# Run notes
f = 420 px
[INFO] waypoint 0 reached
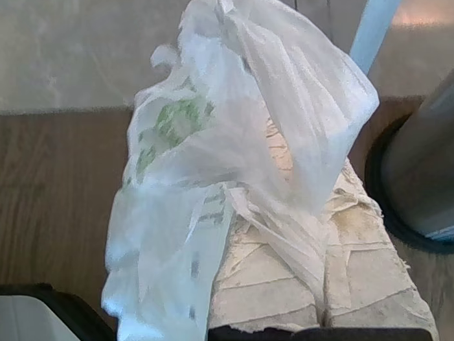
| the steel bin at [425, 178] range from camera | 48.2 cm |
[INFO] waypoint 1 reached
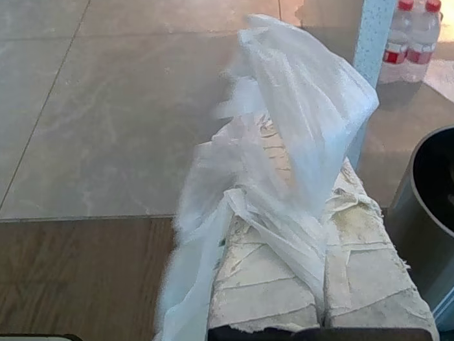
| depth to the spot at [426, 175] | 59.4 cm |
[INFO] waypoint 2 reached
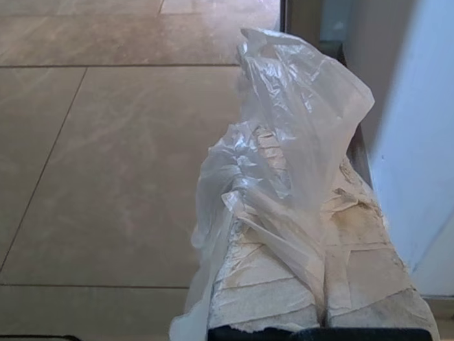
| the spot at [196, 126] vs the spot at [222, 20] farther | the spot at [222, 20] |
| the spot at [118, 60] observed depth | 117.2 cm |
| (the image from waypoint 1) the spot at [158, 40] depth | 120.4 cm |
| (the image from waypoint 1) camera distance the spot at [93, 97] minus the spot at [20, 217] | 20.1 cm |
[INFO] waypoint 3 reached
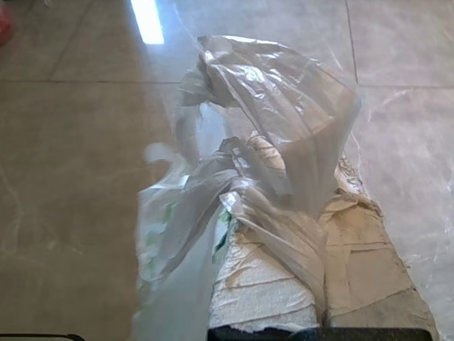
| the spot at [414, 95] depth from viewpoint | 99.8 cm |
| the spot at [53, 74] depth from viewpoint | 115.9 cm |
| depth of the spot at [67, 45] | 123.4 cm |
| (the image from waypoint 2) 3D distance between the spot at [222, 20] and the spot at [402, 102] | 78.7 cm |
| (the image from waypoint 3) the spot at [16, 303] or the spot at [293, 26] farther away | the spot at [293, 26] |
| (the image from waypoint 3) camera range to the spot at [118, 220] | 85.8 cm |
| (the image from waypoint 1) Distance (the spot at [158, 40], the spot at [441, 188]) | 88.2 cm |
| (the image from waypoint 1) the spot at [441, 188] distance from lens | 61.4 cm |
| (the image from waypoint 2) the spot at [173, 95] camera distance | 106.9 cm |
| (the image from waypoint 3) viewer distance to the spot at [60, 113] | 106.3 cm |
